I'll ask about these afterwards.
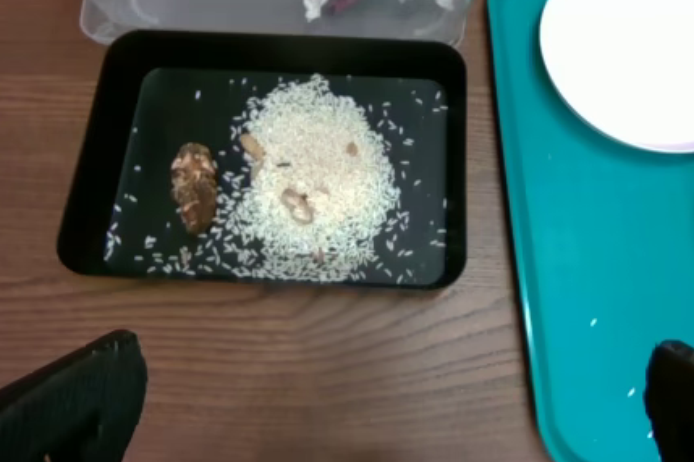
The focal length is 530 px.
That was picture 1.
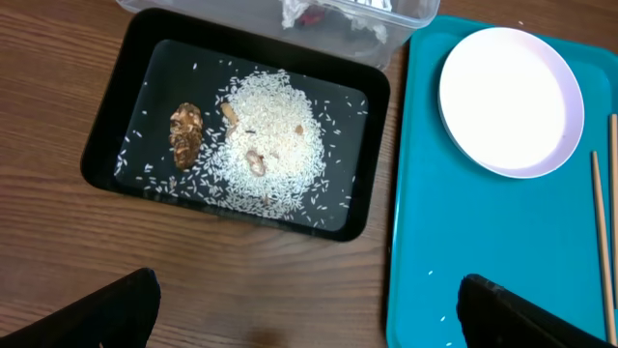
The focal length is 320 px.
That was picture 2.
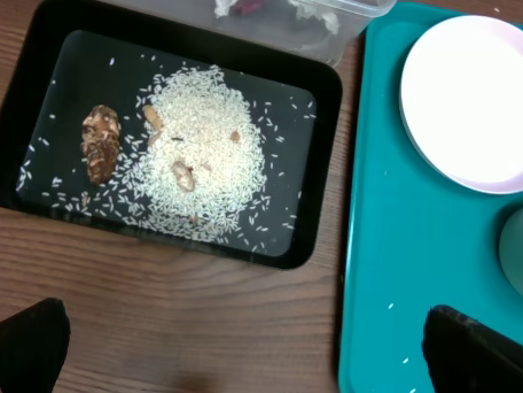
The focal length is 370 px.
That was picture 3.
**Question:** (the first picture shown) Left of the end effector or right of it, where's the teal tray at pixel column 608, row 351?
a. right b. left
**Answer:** a

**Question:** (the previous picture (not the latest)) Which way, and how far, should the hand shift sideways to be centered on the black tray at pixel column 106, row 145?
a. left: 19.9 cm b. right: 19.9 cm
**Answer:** a

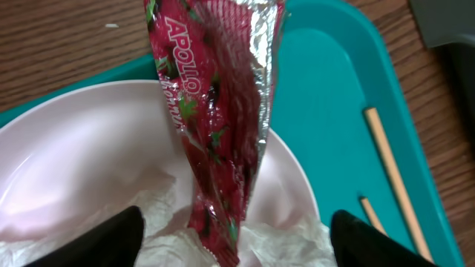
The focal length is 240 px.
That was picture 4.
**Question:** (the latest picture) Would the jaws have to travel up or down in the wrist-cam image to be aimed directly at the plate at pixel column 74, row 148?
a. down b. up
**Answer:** b

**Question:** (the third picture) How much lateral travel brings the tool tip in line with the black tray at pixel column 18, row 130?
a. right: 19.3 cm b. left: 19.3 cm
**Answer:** b

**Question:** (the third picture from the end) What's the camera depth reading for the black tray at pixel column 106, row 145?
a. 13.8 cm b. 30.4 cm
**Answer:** b

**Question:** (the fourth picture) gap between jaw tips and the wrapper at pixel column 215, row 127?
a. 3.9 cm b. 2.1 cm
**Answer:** a

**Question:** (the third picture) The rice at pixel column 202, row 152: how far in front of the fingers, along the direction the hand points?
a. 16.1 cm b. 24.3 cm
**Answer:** b

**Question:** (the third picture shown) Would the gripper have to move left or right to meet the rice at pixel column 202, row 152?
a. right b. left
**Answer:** b

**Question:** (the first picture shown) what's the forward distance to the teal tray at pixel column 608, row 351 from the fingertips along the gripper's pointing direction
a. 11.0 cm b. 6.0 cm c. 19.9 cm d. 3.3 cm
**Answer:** c

